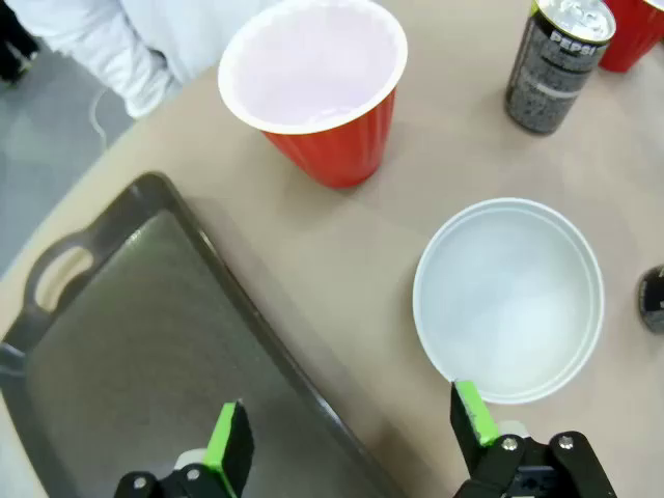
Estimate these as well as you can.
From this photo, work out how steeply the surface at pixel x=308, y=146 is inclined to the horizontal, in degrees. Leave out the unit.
81
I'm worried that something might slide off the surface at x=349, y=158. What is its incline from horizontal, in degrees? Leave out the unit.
81
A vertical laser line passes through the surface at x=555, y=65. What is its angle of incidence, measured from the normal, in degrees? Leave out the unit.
85
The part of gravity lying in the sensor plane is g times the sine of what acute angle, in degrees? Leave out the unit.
17
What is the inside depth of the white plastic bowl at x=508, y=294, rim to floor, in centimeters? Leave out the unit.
4.8
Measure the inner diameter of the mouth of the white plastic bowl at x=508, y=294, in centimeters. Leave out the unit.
10.7
